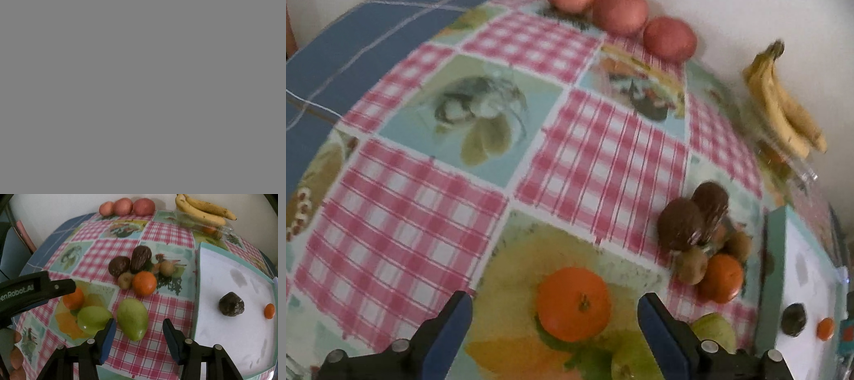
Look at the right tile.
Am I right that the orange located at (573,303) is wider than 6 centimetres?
No

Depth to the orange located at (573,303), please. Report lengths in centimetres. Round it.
11 centimetres.

